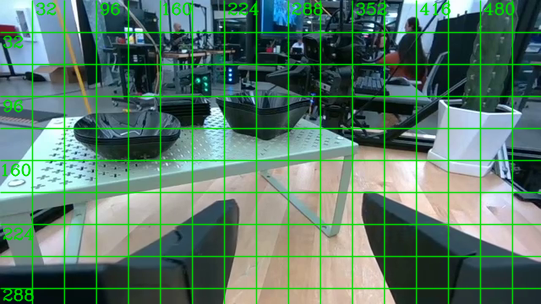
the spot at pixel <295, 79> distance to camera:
53.0 cm
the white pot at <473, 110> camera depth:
57.6 cm
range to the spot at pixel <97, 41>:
342.5 cm
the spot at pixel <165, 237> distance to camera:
7.1 cm
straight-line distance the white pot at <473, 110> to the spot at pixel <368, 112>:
57.0 cm
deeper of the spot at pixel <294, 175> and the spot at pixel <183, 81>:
the spot at pixel <183, 81>
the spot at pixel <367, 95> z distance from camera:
105.3 cm
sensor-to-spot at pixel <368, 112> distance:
113.9 cm
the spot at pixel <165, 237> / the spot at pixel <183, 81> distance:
428.8 cm
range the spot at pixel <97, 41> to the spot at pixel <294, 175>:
394.0 cm
